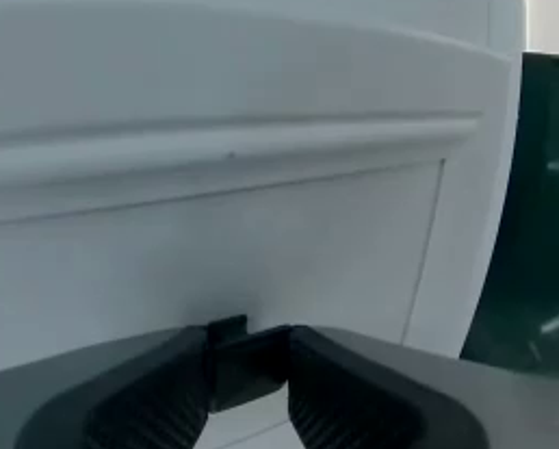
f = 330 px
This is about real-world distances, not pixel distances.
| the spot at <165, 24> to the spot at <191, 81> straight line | 0.016 m |
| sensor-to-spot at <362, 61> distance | 0.101 m |
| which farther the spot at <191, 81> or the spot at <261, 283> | the spot at <261, 283> |
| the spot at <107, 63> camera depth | 0.064 m |
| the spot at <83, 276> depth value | 0.082 m |
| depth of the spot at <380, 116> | 0.111 m |
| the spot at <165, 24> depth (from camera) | 0.069 m |
